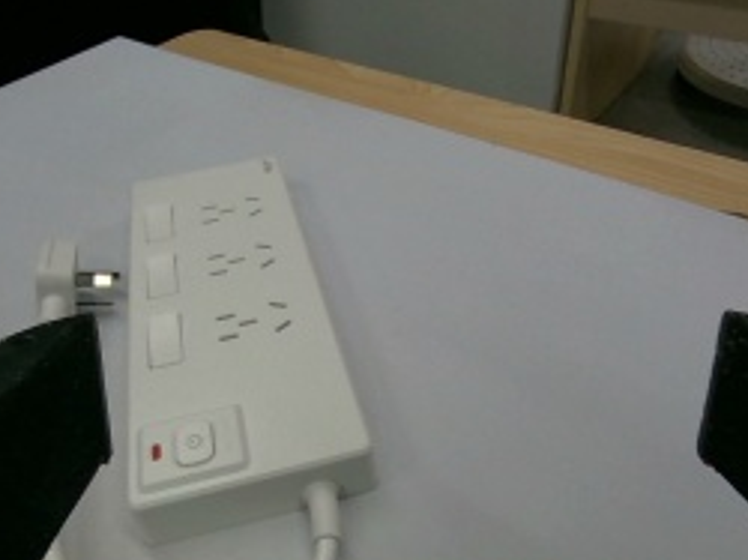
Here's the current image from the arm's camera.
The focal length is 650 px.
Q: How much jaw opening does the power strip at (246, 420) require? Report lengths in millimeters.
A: 83 mm
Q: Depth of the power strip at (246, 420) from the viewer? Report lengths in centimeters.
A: 23.8 cm
